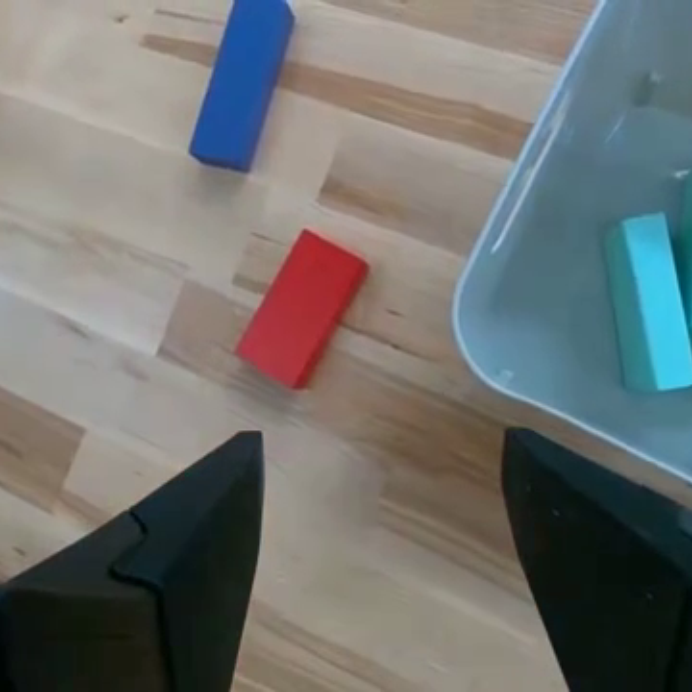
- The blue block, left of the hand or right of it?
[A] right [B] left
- B
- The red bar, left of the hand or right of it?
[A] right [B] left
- B
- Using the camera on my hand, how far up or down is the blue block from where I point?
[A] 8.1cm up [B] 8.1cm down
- A
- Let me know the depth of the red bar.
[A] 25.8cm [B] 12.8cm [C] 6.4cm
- A
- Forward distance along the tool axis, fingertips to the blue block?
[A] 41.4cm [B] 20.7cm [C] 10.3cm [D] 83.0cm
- B
